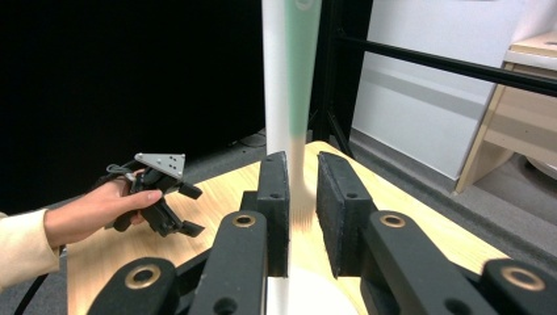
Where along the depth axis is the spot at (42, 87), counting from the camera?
1.11 meters
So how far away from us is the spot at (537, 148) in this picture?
1.15 meters
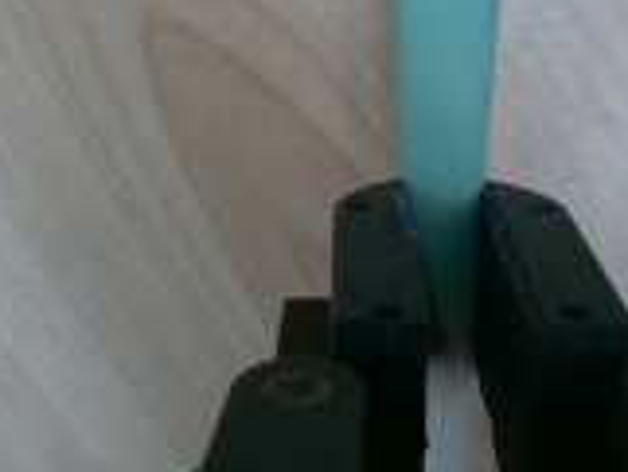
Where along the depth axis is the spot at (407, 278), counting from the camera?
0.08 meters
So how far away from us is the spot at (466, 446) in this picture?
0.11 meters
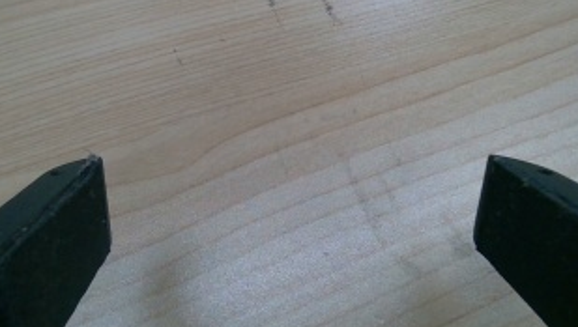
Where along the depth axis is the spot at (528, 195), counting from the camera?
0.08 meters
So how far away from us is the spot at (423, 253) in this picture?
0.12 meters
